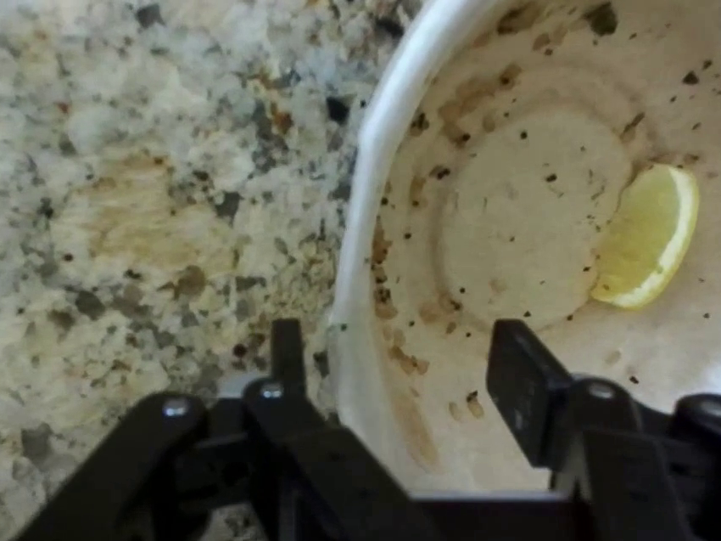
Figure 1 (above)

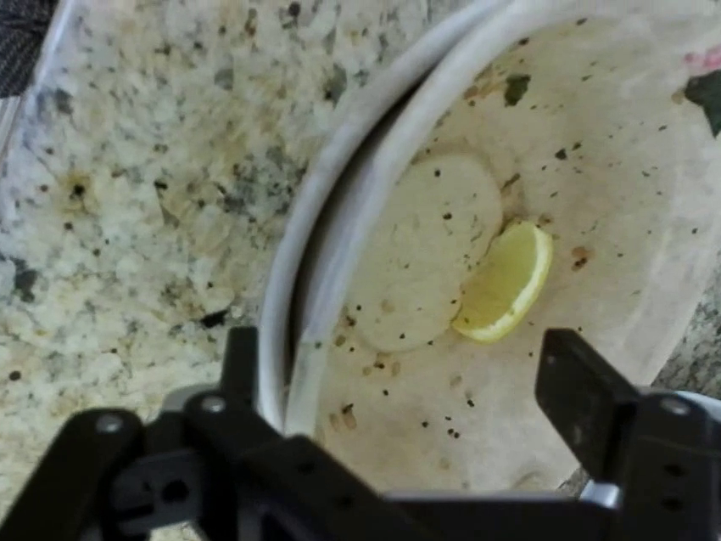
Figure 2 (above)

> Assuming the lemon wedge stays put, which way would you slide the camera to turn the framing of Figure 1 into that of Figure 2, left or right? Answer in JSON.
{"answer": "right"}
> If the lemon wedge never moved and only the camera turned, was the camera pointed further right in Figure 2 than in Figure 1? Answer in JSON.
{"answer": "yes"}
